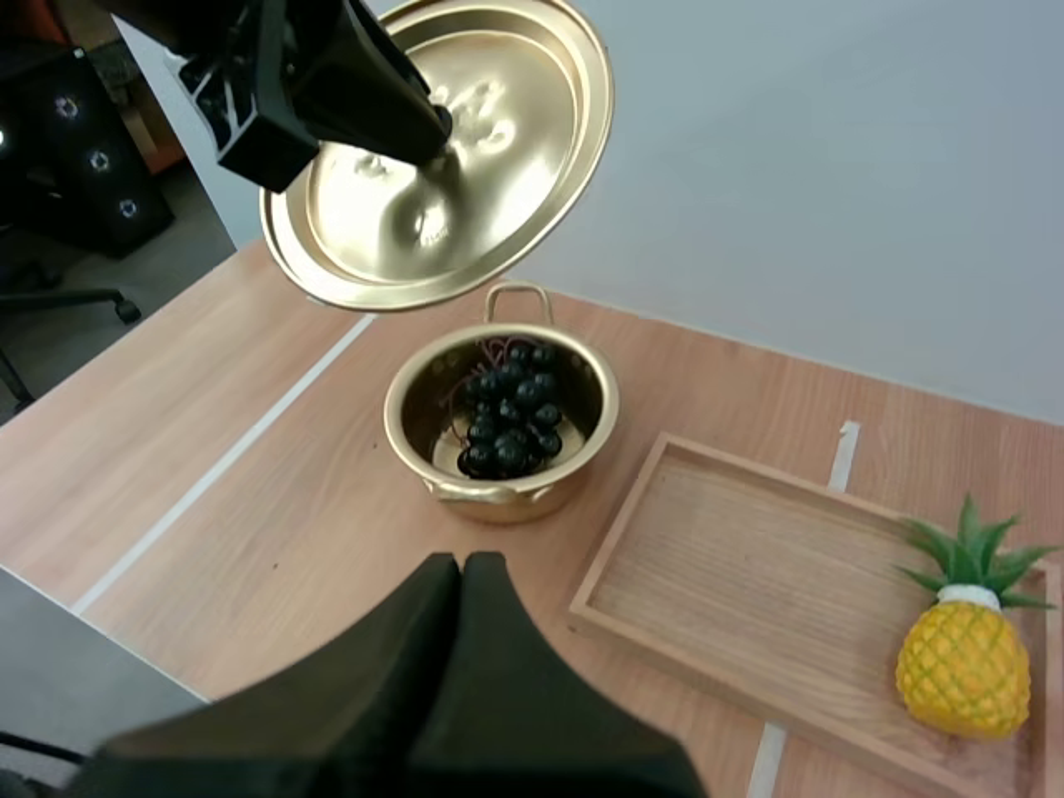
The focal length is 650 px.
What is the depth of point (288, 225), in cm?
29.4
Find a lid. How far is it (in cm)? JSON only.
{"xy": [371, 231], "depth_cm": 30.0}
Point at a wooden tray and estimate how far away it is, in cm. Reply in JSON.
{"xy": [743, 574], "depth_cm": 42.0}
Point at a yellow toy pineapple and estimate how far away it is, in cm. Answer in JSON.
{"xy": [961, 677], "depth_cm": 31.6}
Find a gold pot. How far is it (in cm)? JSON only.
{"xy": [419, 428], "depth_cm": 49.1}
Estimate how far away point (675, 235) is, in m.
0.535
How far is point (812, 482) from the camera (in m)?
0.445
